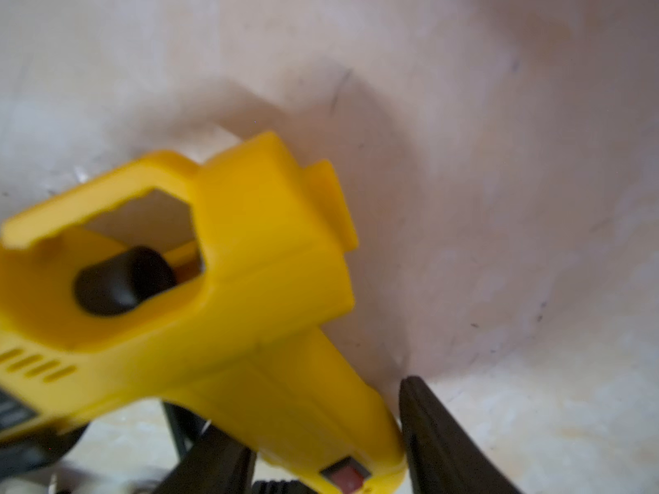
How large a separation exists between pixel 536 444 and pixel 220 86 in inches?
7.39

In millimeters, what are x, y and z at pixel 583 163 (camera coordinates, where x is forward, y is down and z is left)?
(75, -21, -68)

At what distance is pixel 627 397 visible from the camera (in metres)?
0.125

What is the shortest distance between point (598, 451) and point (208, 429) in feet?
0.621

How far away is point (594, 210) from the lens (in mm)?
81

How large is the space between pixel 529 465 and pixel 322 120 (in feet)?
0.600

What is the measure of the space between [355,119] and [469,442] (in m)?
0.076

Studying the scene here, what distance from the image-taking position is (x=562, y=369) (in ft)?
0.368

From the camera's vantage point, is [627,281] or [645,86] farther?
[627,281]

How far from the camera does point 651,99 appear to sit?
2.72 inches

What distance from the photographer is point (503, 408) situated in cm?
12.0

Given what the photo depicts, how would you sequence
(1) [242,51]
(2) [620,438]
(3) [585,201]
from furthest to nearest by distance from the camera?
(2) [620,438] → (3) [585,201] → (1) [242,51]

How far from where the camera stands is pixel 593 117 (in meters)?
0.070

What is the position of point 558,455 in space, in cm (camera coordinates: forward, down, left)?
(14.1, 9.7, -11.4)

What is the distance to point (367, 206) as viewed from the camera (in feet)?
0.244

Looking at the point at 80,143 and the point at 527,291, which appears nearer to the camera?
the point at 80,143

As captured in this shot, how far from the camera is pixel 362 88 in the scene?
0.202ft

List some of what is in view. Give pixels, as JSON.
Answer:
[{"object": "yellow glue gun", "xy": [229, 320]}]
